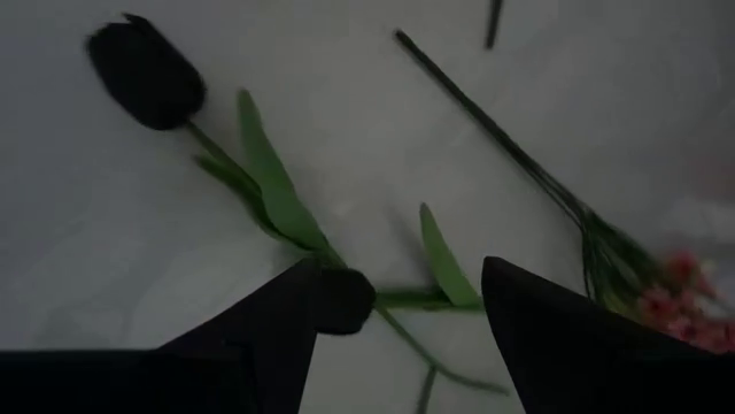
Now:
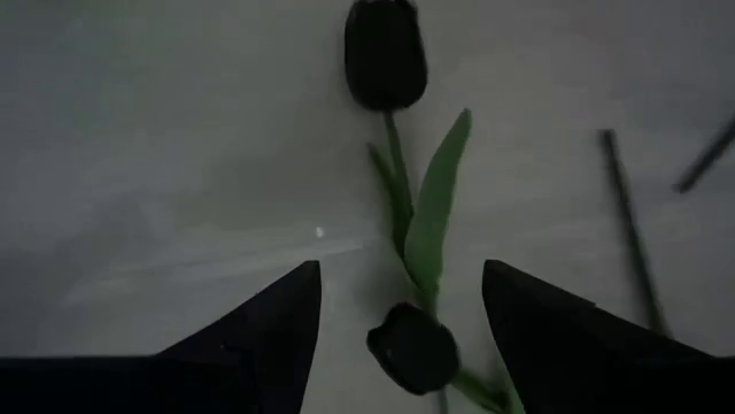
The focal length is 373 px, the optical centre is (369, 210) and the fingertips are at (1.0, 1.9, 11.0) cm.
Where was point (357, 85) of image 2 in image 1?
[140, 114]
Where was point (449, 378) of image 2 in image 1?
[372, 307]
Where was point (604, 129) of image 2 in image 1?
[394, 30]
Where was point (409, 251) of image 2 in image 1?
[280, 226]
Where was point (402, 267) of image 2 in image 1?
[291, 243]
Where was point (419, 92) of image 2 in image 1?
[200, 88]
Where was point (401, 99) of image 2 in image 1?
[188, 105]
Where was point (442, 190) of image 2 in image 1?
[267, 157]
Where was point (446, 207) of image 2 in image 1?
[281, 171]
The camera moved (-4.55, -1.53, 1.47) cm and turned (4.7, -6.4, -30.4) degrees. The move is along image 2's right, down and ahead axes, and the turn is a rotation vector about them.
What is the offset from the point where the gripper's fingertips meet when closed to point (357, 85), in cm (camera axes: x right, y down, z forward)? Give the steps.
Same point in image 1: (140, 114)
Lens distortion: small
Without the rotation = (140, 114) rotated by (-4.7, 6.4, 30.4) degrees = (262, 65)
Parallax in x = 262 - 357 = -95 px
Pixels from centre = 262 - 369 = -107 px
Depth = (focal length * move right - pixels from centre * move ahead) / parallax = (373 * (-4.55) - (-107) * 1.47) / (-95) = (-1697.15 - (-157.29)) / (-95) = -1539.86 / (-95) = 16.2 cm
Right of the camera = (x - centre x) * depth / focal length = (357 - 369) * 16.2 / 373 = -0.5 cm
Down from the camera = (y - centre y) * depth / focal length = (85 - 210) * 16.2 / 373 = -5.4 cm
From the fingertips = (right, down, depth) - fingertips = (-0.5, -5.4, 16.2) - (1.0, 1.9, 11.0) = (-1.5, -7.3, 5.2) cm
Is that point where the fingertips would close? no
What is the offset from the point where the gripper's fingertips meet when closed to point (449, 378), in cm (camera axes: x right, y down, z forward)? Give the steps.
Same point in image 1: (372, 307)
Lens distortion: small
Without the rotation = (372, 307) rotated by (-4.7, 6.4, 30.4) degrees = (354, 338)
Parallax in x = 354 - 449 = -95 px
Pixels from centre = 354 - 369 = -15 px
Depth = (focal length * move right - pixels from centre * move ahead) / parallax = (373 * (-4.55) - (-15) * 1.47) / (-95) = (-1697.15 - (-22.05)) / (-95) = -1675.1 / (-95) = 17.6 cm
Right of the camera = (x - centre x) * depth / focal length = (449 - 369) * 17.6 / 373 = 3.8 cm
Down from the camera = (y - centre y) * depth / focal length = (378 - 210) * 17.6 / 373 = 7.9 cm
From the fingertips = (right, down, depth) - fingertips = (3.8, 7.9, 17.6) - (1.0, 1.9, 11.0) = (2.8, 6.0, 6.6) cm
Is that point where the fingertips would close? no
